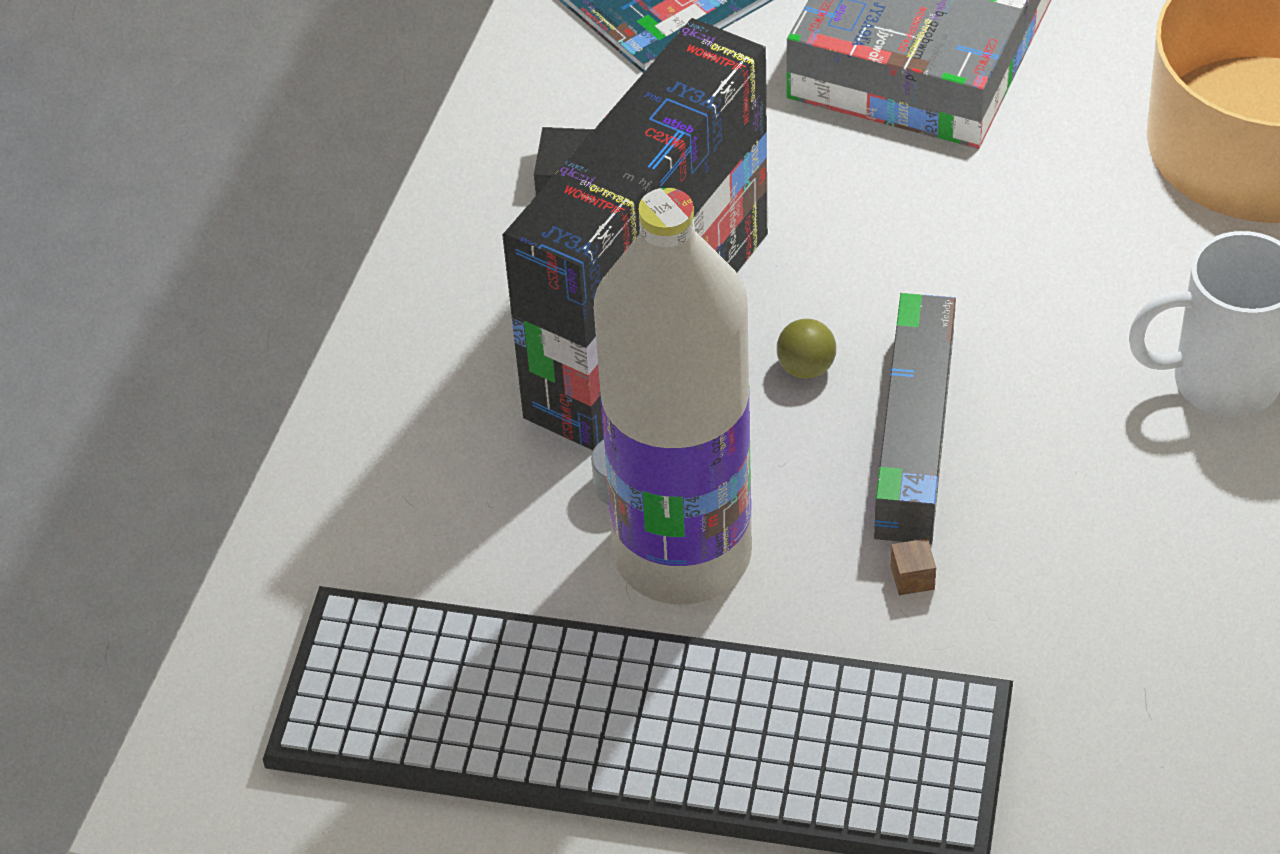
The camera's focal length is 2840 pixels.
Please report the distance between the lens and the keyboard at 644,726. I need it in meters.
1.70 m
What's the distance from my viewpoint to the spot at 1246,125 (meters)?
1.89 m
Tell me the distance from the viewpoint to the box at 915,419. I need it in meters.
1.80 m
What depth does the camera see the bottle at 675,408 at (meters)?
1.62 m
